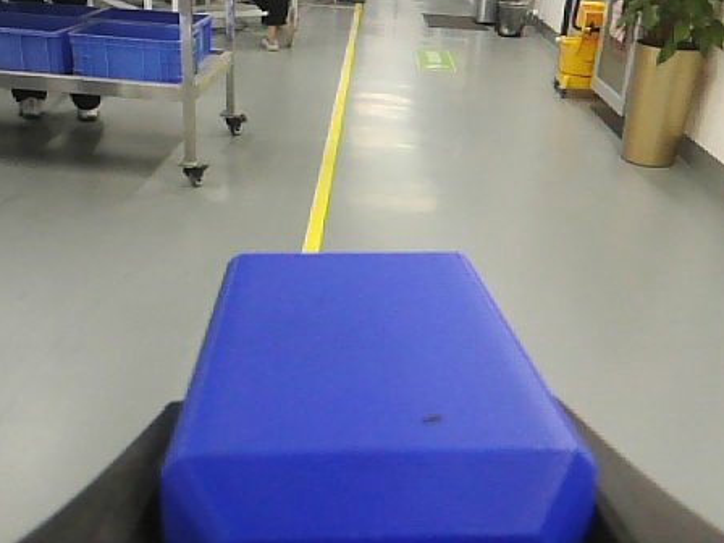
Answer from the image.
* **the spot at (613, 162) range from camera:** 12.1 feet.
* **d(the spot at (613, 162), the spot at (303, 191)):** 5.0 feet.
* **the spot at (303, 191) z distance from camera:** 10.2 feet.
* **farther from camera (the spot at (674, 345) vs the spot at (627, 165)):** The spot at (627, 165).
* **lens-to-spot at (558, 336) distance:** 7.3 feet.
* **point-to-point distance the spot at (627, 165)–the spot at (558, 336):** 5.7 feet.
* **the spot at (378, 155) distance to camera:** 11.7 feet.
* **real distance the spot at (674, 345) to the spot at (378, 155):** 5.6 feet.
